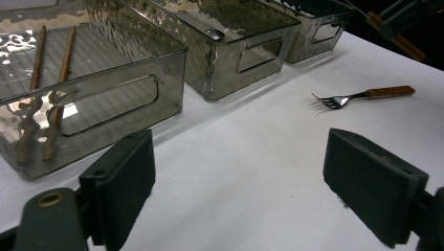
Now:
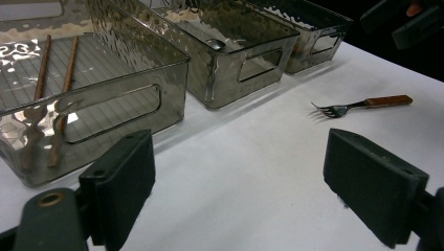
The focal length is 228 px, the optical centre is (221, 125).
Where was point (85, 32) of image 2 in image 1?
[81, 23]
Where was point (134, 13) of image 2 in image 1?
[131, 2]
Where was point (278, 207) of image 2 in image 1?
[277, 199]
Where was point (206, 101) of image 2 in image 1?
[205, 93]
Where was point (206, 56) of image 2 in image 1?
[205, 47]
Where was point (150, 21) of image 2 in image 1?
[147, 10]
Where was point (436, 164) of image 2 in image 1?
[437, 155]
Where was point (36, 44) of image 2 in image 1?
[30, 35]
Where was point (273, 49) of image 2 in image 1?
[273, 39]
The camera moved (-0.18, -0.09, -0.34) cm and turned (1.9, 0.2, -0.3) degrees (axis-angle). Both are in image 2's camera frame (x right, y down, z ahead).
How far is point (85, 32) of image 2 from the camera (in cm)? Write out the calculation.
In image 1: (81, 23)
Lens distortion: small
With the camera's turn undone = (81, 23) rotated by (-1.9, -0.2, 0.3) degrees = (82, 31)
Parallax in x = 82 - 85 = -3 px, too small to triangulate
Depth ≈ 36.6 cm
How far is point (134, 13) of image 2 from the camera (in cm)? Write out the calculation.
In image 1: (131, 2)
Lens distortion: small
With the camera's turn undone = (131, 2) rotated by (-1.9, -0.2, 0.3) degrees = (132, 11)
Parallax in x = 132 - 134 = -2 px, too small to triangulate
Depth ≈ 31.6 cm
